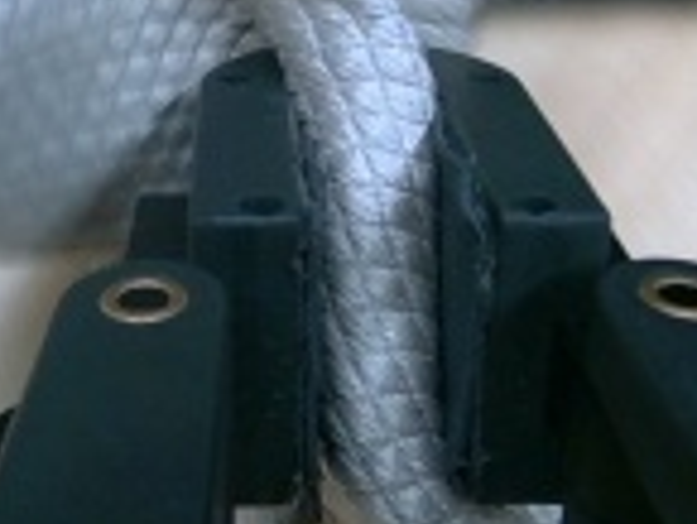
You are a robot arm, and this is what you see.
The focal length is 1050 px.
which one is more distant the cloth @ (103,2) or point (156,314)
the cloth @ (103,2)
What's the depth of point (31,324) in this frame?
roughly 12.3 centimetres
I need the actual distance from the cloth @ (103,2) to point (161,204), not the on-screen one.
roughly 2.2 centimetres
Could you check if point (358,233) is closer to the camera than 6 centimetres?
no
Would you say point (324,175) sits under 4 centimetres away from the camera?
no
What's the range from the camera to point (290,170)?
roughly 8.7 centimetres
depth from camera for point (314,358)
roughly 9.2 centimetres
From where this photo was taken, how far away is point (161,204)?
roughly 9.5 centimetres
